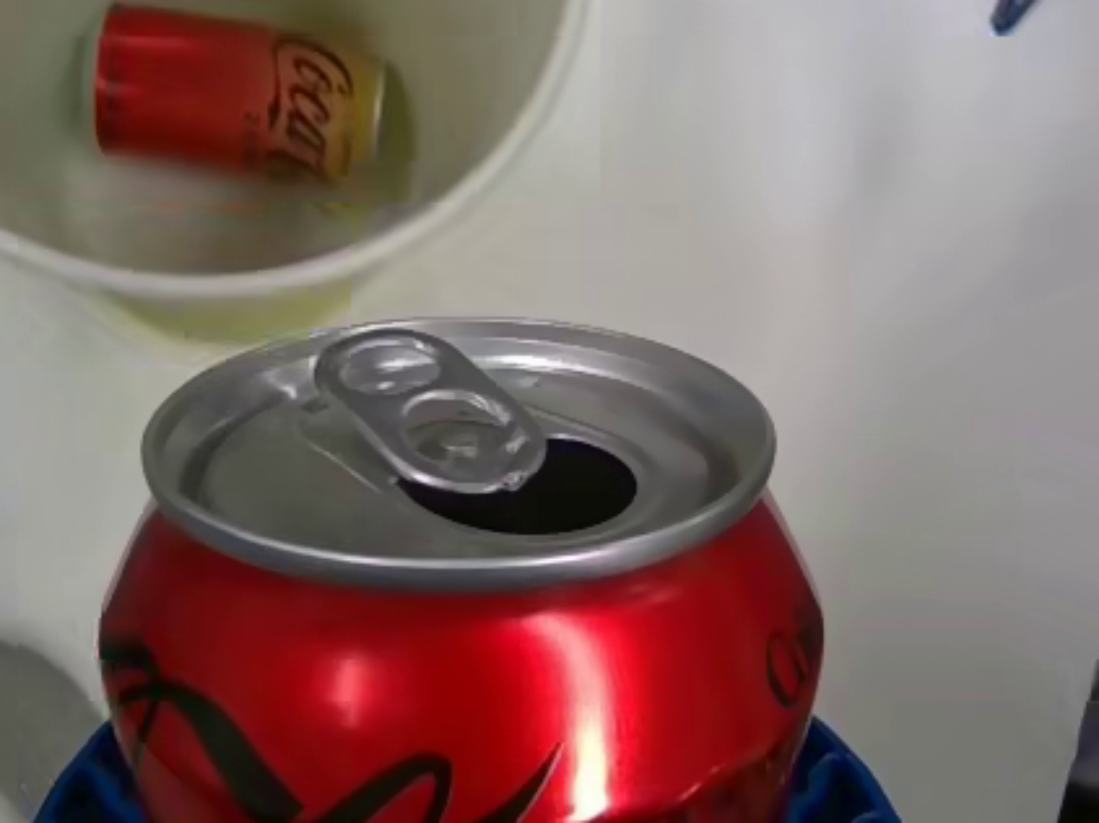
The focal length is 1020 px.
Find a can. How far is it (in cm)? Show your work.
Pixel: (138, 76)
Endpoints: (221, 168), (242, 24)
Apparent span = sqrt((242 - 221)**2 + (168 - 24)**2) = 146 px
Actual span ~ 6.0 cm
Depth = focal length * actual span / apparent span = 1020 * 6.0 / 146 = 41.9 cm
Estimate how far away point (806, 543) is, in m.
0.521
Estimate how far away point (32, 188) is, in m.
0.420
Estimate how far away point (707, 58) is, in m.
0.551
